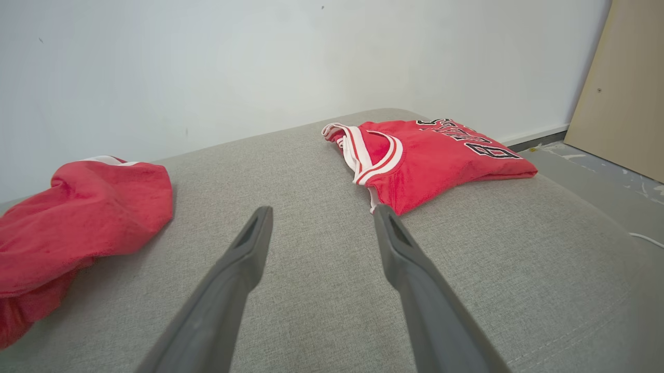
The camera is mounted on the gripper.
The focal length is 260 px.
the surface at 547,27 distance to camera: 71 cm
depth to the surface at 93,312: 20 cm
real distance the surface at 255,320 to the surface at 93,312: 15 cm
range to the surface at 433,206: 26 cm
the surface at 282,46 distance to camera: 58 cm
